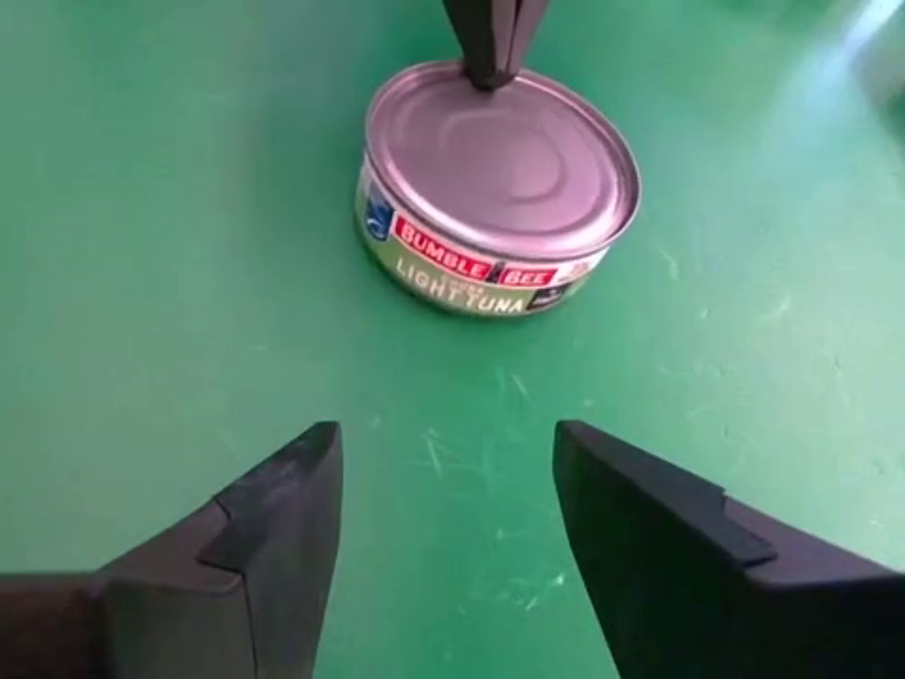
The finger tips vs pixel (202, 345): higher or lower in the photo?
In the photo, the finger tips appear lower than pixel (202, 345).

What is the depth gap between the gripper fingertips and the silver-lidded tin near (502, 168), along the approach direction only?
The remaining forward travel before the fingers are even with the silver-lidded tin near (502, 168) is 95 mm.

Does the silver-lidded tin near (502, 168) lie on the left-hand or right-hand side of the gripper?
From the hand's current position, the silver-lidded tin near (502, 168) is to the right.

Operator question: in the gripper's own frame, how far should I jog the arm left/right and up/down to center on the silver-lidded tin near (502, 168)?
The alignment correction needed for the silver-lidded tin near (502, 168) in gripper coordinates is 21 mm to the right and 40 mm up.

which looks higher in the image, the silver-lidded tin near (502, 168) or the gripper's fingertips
In the image, the silver-lidded tin near (502, 168) appears higher than the gripper's fingertips.

